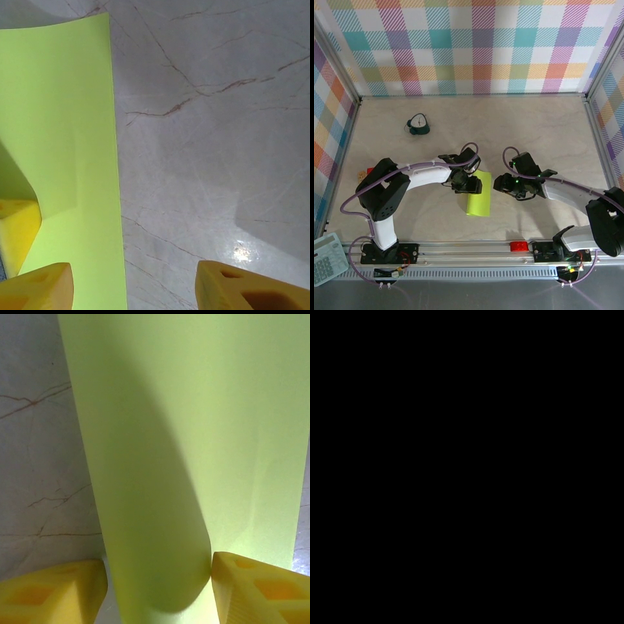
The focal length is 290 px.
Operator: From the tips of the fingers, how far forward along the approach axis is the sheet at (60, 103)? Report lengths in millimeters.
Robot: 73 mm
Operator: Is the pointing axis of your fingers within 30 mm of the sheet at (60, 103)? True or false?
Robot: false
